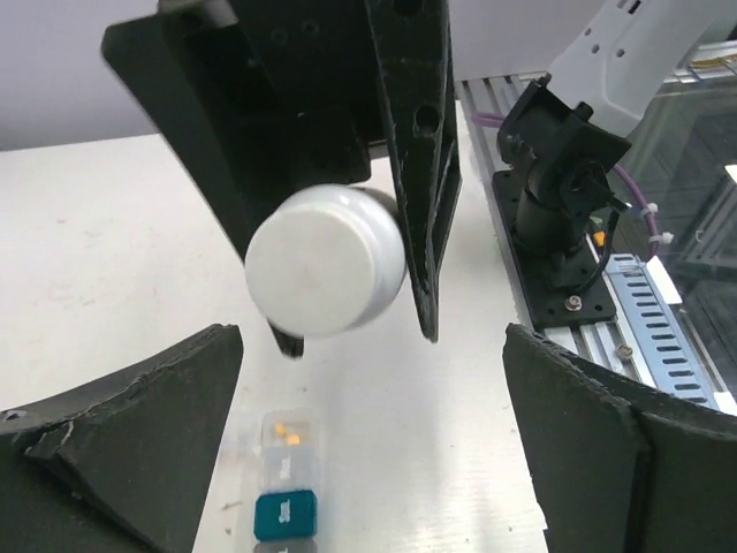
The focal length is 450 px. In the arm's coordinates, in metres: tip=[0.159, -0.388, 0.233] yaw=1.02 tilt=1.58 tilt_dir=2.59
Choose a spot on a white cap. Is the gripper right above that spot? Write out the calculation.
White cap: at (326, 267)
Going straight down, the gripper lands at: (369, 335)
Offset right in the picture ≈ -0.009 m
Offset up in the picture ≈ 0.003 m
Picture right, in the arm's axes = (cos(yaw), sin(yaw)) = (cos(1.02), sin(1.02)) = (0.523, 0.852)
Picture up, in the arm's axes = (-sin(yaw), cos(yaw)) = (-0.852, 0.523)
Move = offset right * picture right + offset up * picture up = -0.009 * (0.523, 0.852) + 0.003 * (-0.852, 0.523) = (-0.007, -0.006) m
Goal = tip + move = (0.159, -0.388) + (-0.007, -0.006) = (0.152, -0.394) m
Distance to move = sqrt((-0.007)^2 + (-0.006)^2) = 0.009 m
Lined up (within 0.02 m)? 0.009 < 0.02, so yes
